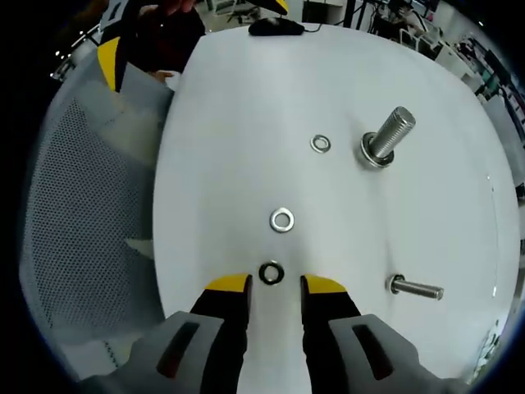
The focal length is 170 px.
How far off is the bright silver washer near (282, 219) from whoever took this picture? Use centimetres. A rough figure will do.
14 cm

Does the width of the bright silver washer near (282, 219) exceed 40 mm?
nope

